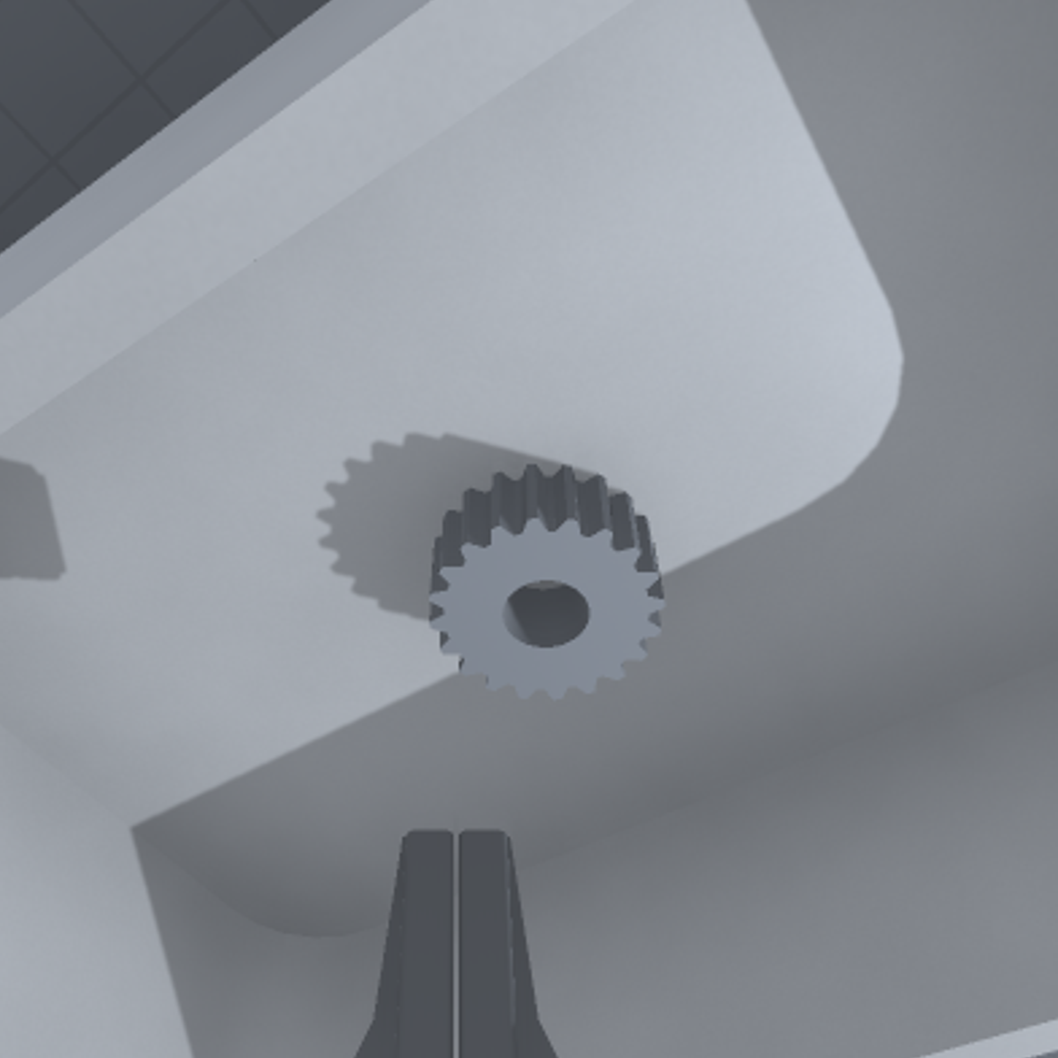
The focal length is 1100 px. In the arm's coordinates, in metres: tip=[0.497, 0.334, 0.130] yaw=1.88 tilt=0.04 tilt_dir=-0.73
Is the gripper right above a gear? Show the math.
Gear: at (546, 619)
Going straight down, the gripper lands at: (465, 673)
Gap right in the picture ≈ 0.012 m
Gap up in the picture ≈ 0.006 m
Picture right, in the arm's axes = (cos(yaw), sin(yaw)) = (cos(1.88), sin(1.88)) = (-0.304, 0.953)
Picture up, in the arm's axes = (-sin(yaw), cos(yaw)) = (-0.953, -0.304)
Move = gap right * picture right + gap up * picture up = 0.012 * (-0.304, 0.953) + 0.006 * (-0.953, -0.304) = (-0.009, 0.010) m
Goal = tip + move = (0.497, 0.334) + (-0.009, 0.010) = (0.488, 0.344) m
Length of the move = sqrt((-0.009)^2 + 0.010^2) = 0.013 m
Lined up (within 0.02 m)? 0.013 < 0.02, so yes
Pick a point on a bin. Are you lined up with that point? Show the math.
Bin: at (670, 271)
Going straight down, the gripper lands at: (465, 673)
Gap right in the picture ≈ 0.025 m
Gap up in the picture ≈ 0.058 m
Picture right, in the arm's axes = (cos(yaw), sin(yaw)) = (cos(1.88), sin(1.88)) = (-0.304, 0.953)
Picture up, in the arm's axes = (-sin(yaw), cos(yaw)) = (-0.953, -0.304)
Move = gap right * picture right + gap up * picture up = 0.025 * (-0.304, 0.953) + 0.058 * (-0.953, -0.304) = (-0.063, 0.006) m
Goal = tip + move = (0.497, 0.334) + (-0.063, 0.006) = (0.434, 0.340) m
Length of the move = sqrt((-0.063)^2 + 0.006^2) = 0.063 m
Lined up (within 0.02 m)? 0.063 >= 0.02, so no
